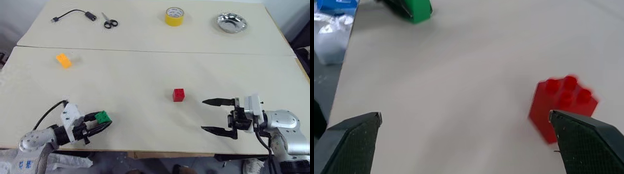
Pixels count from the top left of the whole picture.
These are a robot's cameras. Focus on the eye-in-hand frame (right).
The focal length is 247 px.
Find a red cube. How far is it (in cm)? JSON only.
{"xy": [560, 103], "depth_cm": 17.0}
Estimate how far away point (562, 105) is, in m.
0.169
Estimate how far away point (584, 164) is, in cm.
7.9
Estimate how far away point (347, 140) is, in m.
0.071
